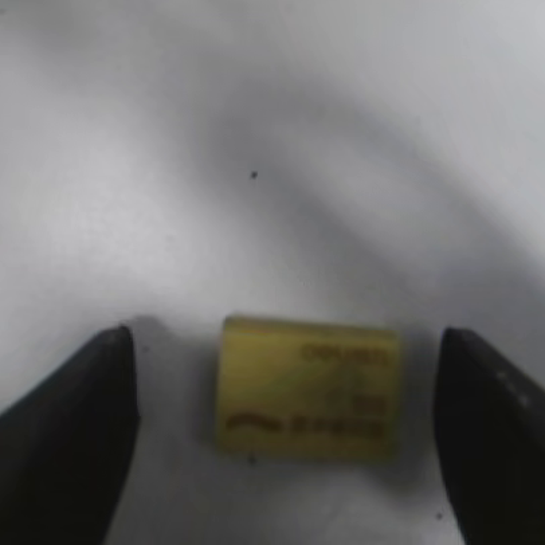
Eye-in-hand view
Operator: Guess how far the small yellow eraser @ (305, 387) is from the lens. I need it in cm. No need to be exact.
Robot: 12 cm
